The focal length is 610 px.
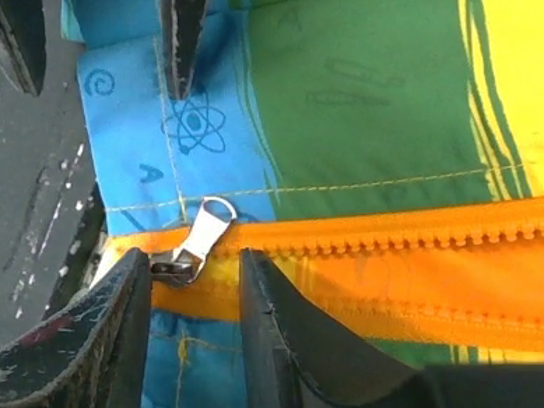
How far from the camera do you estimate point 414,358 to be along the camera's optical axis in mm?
134

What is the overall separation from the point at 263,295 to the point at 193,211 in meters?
0.05

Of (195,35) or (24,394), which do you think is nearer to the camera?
(24,394)

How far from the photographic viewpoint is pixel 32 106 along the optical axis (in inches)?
6.70

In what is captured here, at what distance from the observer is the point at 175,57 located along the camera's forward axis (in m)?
0.13

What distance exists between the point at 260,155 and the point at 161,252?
0.119 feet

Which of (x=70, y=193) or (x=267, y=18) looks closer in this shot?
(x=267, y=18)

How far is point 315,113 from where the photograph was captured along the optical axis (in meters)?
0.13

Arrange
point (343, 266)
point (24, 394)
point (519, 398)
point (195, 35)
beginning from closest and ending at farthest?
1. point (519, 398)
2. point (24, 394)
3. point (195, 35)
4. point (343, 266)

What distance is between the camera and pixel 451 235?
0.14 metres

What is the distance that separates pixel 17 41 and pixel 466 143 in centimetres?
9.6

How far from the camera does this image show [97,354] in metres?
0.08

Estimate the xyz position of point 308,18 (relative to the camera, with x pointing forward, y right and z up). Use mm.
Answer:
(136, 8, 42)

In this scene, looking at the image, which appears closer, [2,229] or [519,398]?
[519,398]

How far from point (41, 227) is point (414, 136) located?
10.9 centimetres

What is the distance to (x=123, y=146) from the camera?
0.15 metres

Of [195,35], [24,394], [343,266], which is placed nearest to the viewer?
[24,394]

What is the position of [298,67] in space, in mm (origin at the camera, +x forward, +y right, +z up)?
(135, 6, 30)

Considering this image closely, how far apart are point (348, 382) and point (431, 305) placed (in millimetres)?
70

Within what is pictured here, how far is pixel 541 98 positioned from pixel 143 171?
0.09 m

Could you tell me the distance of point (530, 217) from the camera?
130 mm

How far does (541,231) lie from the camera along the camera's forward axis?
0.430 feet

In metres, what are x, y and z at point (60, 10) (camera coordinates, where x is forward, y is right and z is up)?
(0.167, -0.061, 0.056)
